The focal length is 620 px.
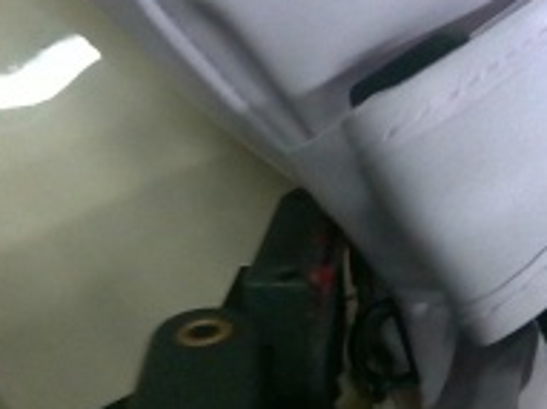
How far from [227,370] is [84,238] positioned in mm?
83

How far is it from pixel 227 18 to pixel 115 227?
0.211ft

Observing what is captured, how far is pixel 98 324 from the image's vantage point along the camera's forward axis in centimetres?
13.8

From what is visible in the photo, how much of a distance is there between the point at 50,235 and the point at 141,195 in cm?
2.0

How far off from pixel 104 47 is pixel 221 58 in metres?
0.06

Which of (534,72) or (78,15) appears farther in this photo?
(78,15)

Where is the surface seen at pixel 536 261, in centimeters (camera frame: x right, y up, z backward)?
(3.4, -0.7, -7.5)

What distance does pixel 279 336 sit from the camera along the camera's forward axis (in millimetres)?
74

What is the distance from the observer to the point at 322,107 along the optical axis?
8.9cm

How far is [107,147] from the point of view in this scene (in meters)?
0.14

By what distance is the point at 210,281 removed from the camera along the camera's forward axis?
0.14 m

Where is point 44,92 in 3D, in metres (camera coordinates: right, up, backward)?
(-0.047, 0.023, -0.140)

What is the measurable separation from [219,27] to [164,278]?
6.6cm

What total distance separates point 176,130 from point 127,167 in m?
0.01

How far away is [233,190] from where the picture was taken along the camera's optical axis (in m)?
0.14

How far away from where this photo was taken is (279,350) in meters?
0.07

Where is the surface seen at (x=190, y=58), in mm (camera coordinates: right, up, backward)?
(-12, 22, -95)

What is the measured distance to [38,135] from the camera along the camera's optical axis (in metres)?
0.14

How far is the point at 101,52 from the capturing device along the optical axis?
0.467 ft

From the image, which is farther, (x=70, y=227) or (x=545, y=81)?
(x=70, y=227)

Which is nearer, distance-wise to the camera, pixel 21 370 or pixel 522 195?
pixel 522 195
